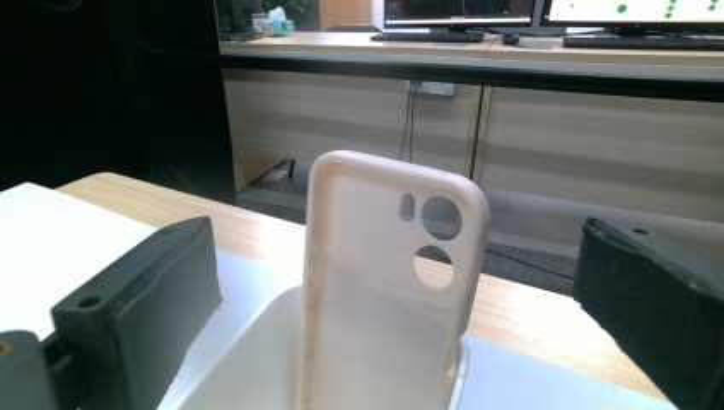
[INFO] the phone case at pixel (x=385, y=289) camera depth: 0.6 ft.
[INFO] lens-to-point (x=521, y=199) distance: 4.7 ft.
[INFO] camera depth of point (x=393, y=84): 4.4 ft.
[INFO] d_depth(point (x=340, y=57), point (x=328, y=292)): 2.9 ft.
[INFO] distance camera to point (x=376, y=38): 4.8 ft.
[INFO] camera-to-point (x=315, y=81) distance: 4.8 ft.
